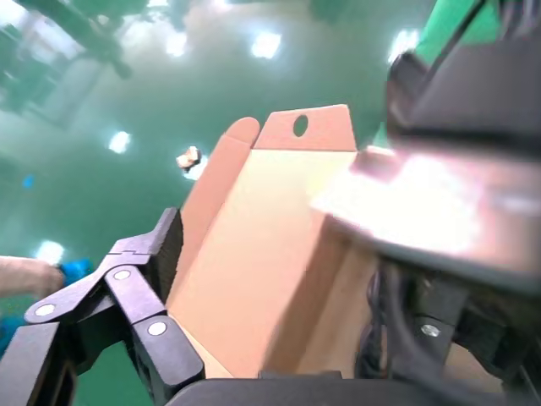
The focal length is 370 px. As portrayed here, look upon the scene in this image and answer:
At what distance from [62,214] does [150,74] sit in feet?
0.94

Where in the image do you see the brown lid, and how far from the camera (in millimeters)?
(273, 220), 387 millimeters

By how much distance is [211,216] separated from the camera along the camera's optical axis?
44.1 centimetres

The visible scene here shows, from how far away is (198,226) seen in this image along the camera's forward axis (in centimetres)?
44.2

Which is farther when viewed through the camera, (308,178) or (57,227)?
(57,227)

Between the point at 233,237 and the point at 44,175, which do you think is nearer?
the point at 233,237

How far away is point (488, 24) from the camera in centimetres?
40.8

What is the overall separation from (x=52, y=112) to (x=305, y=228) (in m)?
0.67

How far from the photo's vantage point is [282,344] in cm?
32.6

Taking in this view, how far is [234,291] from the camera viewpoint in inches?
14.42

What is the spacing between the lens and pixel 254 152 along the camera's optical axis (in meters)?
0.46

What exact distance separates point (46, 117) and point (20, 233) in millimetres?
280

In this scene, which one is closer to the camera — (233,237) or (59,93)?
(233,237)

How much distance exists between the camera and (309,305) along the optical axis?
13.45 inches

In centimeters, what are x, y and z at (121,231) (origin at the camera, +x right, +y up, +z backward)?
(-20.9, -4.0, -50.7)

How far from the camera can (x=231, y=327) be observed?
345mm

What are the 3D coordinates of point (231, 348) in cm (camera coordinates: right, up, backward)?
(-3.6, -13.3, -33.3)

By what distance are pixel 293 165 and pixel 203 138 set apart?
0.17 meters
